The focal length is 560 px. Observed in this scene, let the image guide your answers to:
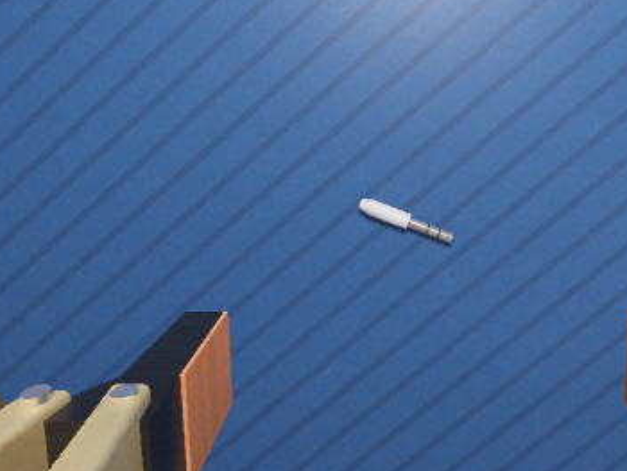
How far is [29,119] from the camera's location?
1.234ft

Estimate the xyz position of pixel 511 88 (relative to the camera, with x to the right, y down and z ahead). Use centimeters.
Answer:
(12.3, -9.0, 32.2)

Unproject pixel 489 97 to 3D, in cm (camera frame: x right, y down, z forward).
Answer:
(11.0, -8.5, 32.6)

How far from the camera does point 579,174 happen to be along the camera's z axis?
32.8 centimetres

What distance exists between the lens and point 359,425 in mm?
390

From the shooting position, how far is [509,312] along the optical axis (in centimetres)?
35.6

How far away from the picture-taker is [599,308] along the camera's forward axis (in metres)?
0.35

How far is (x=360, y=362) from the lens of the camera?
1.246 ft

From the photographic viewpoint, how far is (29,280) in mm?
402

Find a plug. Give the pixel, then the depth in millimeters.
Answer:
(402, 219), 343 millimeters

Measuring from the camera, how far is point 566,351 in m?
0.36

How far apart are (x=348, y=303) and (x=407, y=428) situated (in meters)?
0.09
